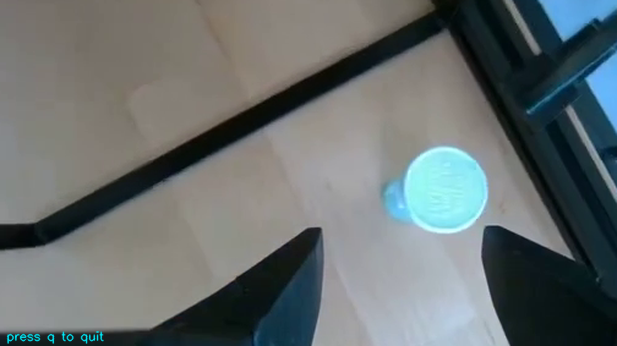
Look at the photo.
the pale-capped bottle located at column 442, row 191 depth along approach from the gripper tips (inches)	0.6
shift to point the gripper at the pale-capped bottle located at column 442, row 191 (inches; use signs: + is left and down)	-0.5, -0.5
